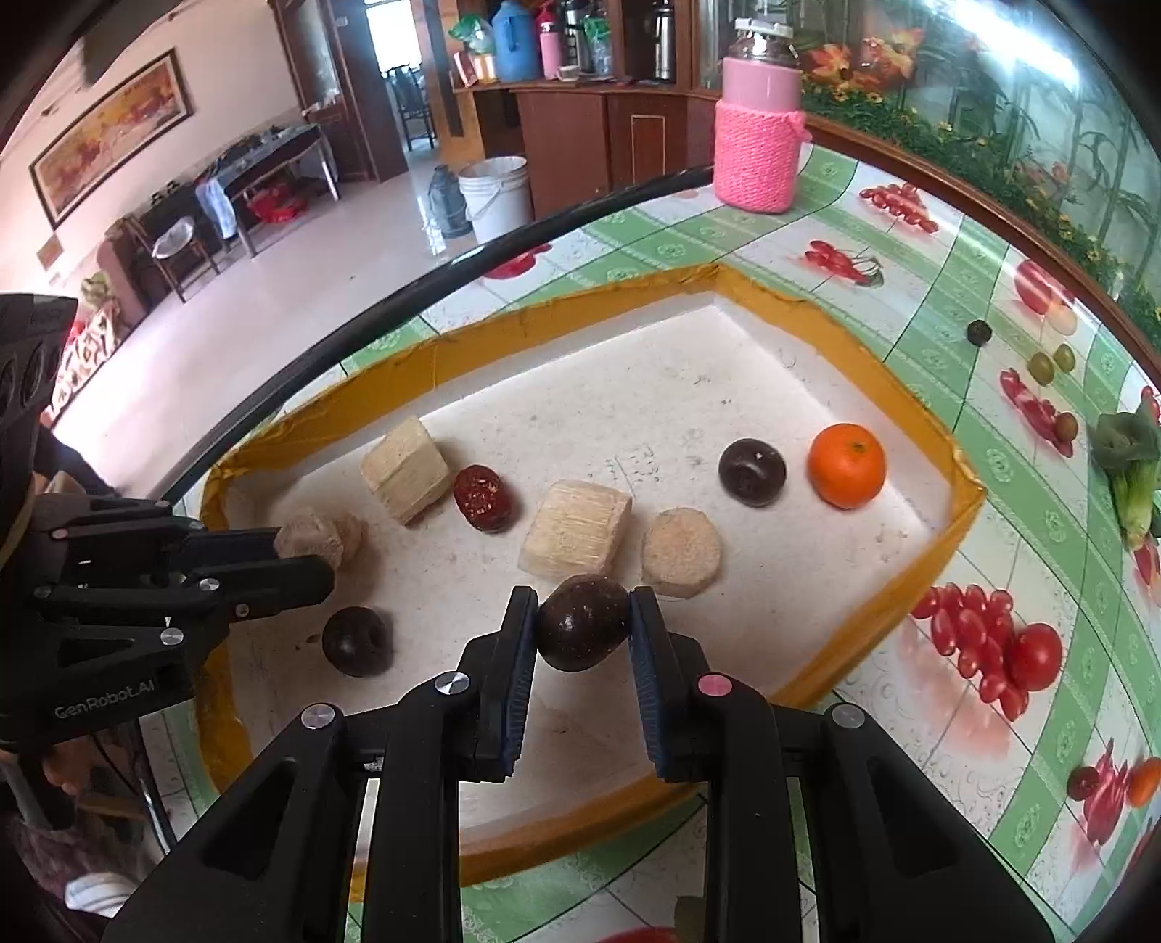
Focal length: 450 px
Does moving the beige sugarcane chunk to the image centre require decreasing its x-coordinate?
no
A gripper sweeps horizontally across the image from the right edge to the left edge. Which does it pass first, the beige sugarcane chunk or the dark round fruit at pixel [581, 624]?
the dark round fruit
